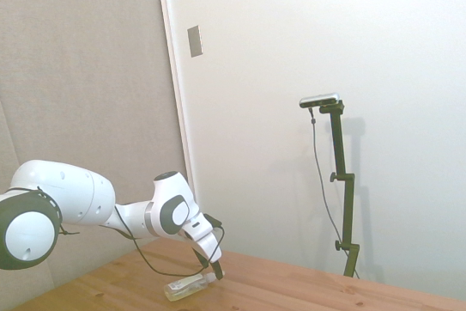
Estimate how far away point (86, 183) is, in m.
0.605
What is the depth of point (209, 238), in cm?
89.2
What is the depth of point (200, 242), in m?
0.885
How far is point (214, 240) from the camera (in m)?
0.895
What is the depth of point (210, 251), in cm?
89.2
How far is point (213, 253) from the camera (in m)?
0.897
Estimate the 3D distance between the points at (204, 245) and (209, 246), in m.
0.015
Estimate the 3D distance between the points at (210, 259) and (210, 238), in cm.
5.5
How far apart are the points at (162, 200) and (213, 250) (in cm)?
19.5
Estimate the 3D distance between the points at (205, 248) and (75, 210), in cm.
38.5
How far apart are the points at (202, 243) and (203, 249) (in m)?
0.016
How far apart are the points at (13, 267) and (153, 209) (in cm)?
38.6
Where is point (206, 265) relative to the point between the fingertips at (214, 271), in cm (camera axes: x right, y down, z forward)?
-2.4, -1.3, 3.0
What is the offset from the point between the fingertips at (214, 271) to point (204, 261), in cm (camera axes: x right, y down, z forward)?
-2.9, -2.7, 2.3
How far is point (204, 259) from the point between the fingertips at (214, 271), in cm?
4.9
